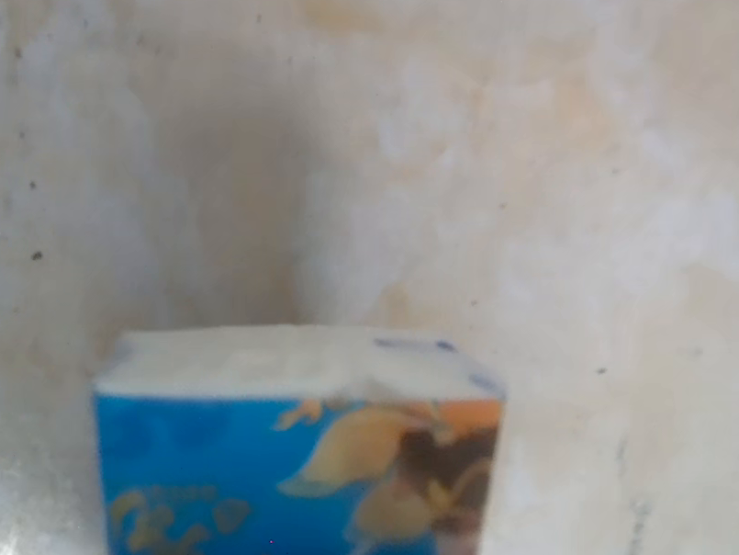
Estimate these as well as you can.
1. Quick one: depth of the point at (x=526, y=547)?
14.2 centimeters.
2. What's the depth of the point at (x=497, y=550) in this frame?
Close to 14.0 centimeters.
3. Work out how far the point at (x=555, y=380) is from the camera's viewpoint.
13.9 centimeters, roughly.
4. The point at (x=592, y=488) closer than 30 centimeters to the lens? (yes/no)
Yes.
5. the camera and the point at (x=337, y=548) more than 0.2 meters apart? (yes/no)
No.
